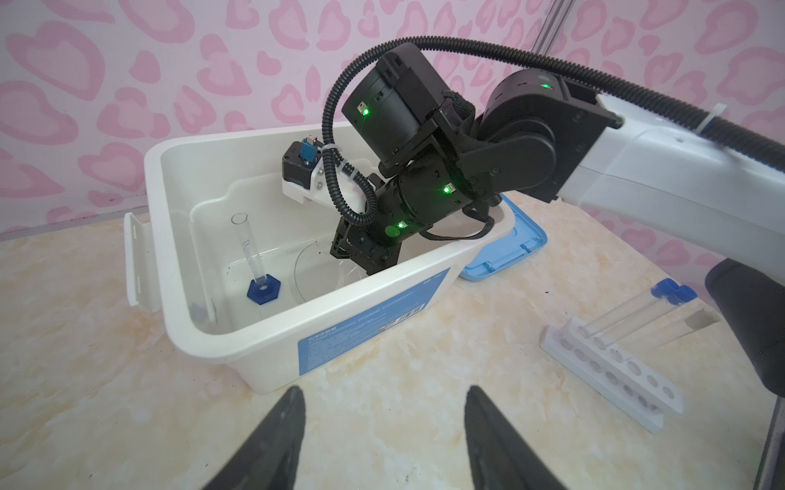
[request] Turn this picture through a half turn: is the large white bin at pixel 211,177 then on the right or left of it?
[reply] right
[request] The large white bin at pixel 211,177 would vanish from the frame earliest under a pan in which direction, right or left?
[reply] right
